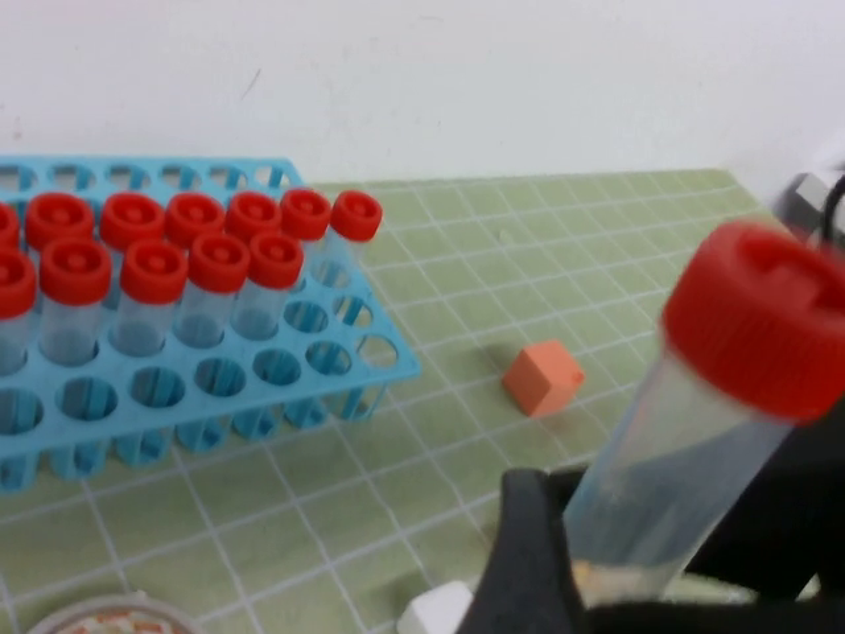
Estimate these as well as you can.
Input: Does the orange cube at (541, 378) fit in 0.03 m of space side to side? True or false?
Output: false
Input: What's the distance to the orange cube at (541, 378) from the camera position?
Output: 0.508 m
